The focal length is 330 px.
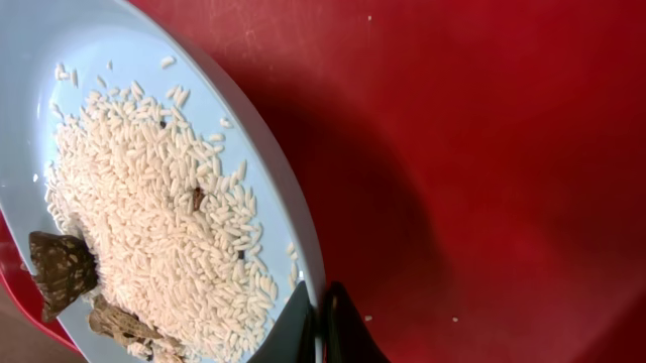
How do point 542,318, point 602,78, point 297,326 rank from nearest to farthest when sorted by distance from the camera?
point 297,326 < point 602,78 < point 542,318

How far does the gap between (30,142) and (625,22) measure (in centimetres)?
23.0

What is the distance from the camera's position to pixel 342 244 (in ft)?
0.485

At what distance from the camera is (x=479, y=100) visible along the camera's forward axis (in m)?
0.122

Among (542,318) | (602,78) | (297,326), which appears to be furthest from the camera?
(542,318)

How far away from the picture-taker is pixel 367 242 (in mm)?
145

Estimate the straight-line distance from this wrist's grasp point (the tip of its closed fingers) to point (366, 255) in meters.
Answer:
0.055

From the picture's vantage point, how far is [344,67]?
0.430ft

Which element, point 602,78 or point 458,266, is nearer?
point 602,78

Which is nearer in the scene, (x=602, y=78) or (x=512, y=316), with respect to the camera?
(x=602, y=78)

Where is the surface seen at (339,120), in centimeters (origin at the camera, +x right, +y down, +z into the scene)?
(0.7, -2.6, 13.6)

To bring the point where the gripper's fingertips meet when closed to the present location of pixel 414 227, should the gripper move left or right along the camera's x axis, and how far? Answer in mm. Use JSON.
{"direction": "right", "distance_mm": 40}

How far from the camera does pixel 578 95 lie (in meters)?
0.115

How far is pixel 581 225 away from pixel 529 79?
0.059 meters

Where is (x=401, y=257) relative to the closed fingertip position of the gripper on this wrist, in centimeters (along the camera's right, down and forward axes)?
(3.5, -0.1, 4.8)

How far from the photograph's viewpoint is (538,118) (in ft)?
0.391

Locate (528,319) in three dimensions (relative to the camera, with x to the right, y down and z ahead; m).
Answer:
(0.086, 0.058, 0.136)

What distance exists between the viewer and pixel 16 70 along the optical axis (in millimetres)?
124

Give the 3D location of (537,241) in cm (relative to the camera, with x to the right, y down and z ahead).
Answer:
(8.5, 2.3, 12.8)

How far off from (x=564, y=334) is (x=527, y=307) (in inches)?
0.74

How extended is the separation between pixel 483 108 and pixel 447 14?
0.037 m

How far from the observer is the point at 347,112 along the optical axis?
5.30 inches

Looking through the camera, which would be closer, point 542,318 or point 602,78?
point 602,78

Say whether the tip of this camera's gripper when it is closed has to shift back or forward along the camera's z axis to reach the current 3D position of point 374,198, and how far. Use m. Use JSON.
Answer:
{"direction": "forward", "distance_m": 0.045}

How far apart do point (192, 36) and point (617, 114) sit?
0.168 meters

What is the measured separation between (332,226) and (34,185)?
13.4 centimetres

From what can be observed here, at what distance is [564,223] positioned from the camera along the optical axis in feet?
0.409
